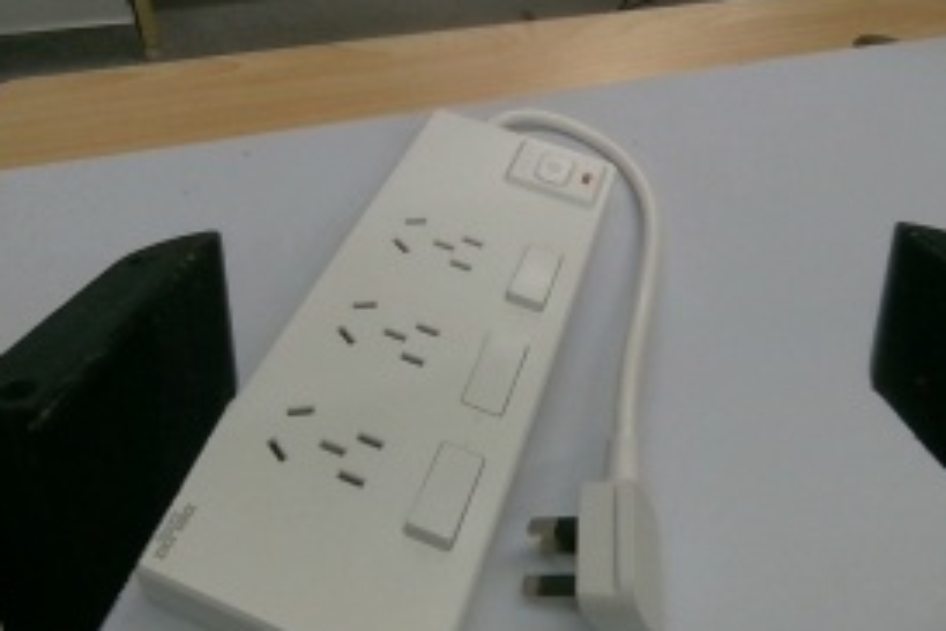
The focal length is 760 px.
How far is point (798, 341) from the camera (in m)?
0.300
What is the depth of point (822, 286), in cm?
32.2
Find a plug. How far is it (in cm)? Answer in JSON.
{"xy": [597, 563], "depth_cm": 19.7}
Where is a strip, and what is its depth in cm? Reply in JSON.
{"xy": [410, 376], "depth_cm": 24.0}
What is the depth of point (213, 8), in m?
1.533
